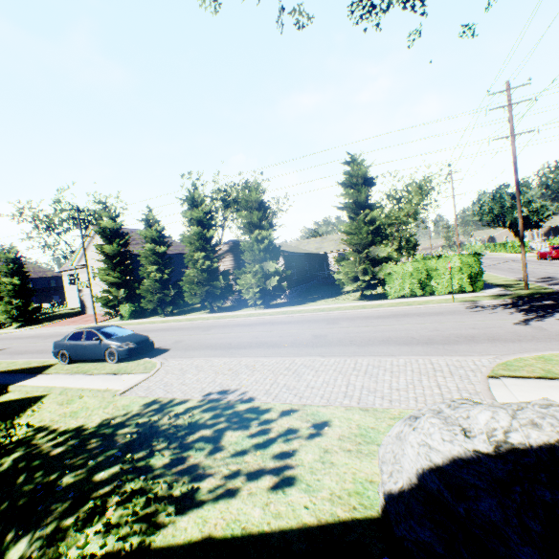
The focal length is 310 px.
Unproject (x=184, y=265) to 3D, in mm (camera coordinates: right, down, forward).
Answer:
(-14748, -2130, 47082)

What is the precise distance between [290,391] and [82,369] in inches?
394

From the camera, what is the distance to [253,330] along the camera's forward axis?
56.3ft

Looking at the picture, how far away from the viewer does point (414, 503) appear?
353 cm

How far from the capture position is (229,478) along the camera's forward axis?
4990 millimetres

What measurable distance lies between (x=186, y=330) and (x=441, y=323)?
15.0 m

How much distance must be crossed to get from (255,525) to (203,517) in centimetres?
79

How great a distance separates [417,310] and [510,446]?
14.3 m

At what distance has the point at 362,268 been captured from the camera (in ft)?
73.6

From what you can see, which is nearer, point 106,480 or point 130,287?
point 106,480

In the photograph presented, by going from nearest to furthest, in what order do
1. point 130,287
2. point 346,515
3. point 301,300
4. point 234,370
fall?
point 346,515, point 234,370, point 301,300, point 130,287

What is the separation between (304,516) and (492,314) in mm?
13457

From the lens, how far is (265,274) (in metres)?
26.3

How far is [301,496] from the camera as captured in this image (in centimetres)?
440

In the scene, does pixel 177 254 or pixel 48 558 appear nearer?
pixel 48 558

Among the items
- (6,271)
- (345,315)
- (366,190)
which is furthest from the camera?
(6,271)

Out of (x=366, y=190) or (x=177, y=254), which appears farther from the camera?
(x=177, y=254)

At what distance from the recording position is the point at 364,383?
7964 mm

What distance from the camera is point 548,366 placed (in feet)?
24.6

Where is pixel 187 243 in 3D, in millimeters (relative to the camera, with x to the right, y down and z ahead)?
(-8060, -3115, 26563)

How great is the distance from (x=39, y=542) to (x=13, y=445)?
3550mm

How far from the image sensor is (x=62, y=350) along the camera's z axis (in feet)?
46.8

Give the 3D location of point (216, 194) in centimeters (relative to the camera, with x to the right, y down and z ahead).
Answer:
(-968, -1300, 4712)
